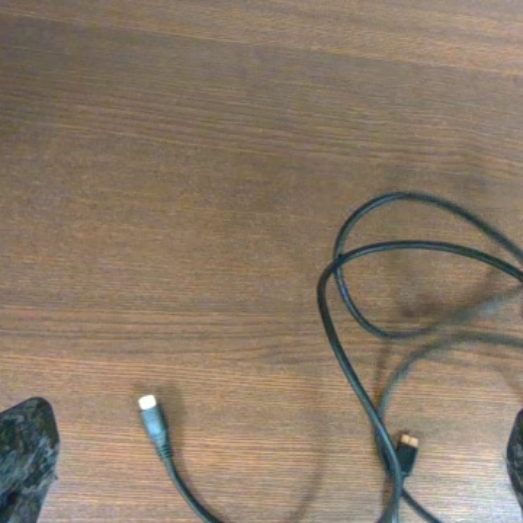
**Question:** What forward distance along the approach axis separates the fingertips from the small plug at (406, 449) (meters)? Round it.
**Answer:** 0.18 meters

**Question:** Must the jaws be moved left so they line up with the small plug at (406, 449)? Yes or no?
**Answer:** no

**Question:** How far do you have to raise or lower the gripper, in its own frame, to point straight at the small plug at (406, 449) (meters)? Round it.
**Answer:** down by 0.21 meters

